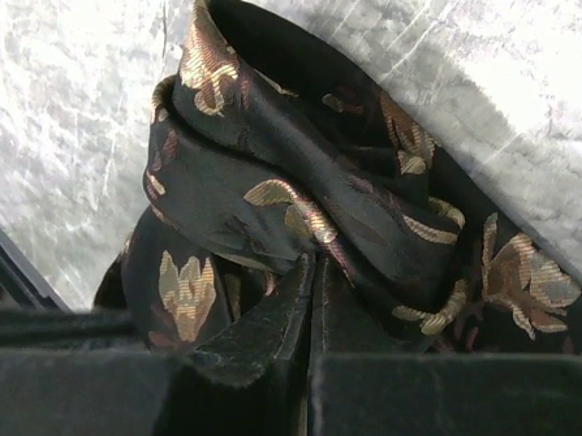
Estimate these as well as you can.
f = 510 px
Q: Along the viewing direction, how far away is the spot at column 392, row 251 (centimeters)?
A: 11.7 centimeters from the camera.
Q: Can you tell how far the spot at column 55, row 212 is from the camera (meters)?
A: Its depth is about 0.339 meters.
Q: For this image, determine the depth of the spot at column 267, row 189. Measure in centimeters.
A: I'd say 13.1 centimeters.
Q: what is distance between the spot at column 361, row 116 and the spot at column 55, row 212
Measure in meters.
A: It's about 0.268 meters.
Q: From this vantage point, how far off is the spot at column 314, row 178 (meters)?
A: 0.121 meters or so.
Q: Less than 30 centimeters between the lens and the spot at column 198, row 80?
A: yes
